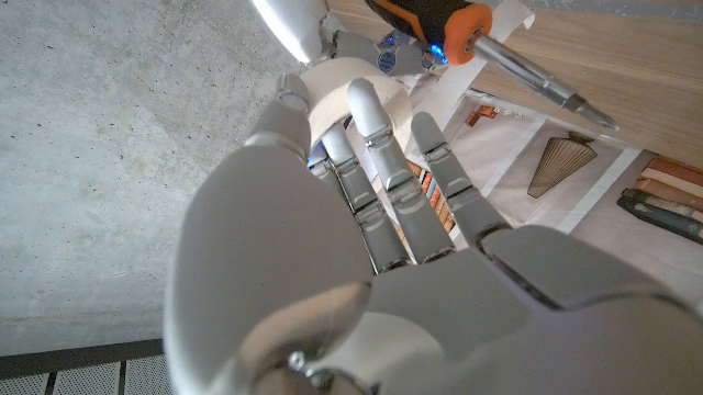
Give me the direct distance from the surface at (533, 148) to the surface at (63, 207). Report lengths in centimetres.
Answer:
Around 125.8 cm
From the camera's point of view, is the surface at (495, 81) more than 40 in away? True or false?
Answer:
False
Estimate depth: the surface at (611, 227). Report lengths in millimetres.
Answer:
Around 404 mm
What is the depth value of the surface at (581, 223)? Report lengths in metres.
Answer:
Around 0.429 m
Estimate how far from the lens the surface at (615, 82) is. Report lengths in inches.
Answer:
Around 13.4 in
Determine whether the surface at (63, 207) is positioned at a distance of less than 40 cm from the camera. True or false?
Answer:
False
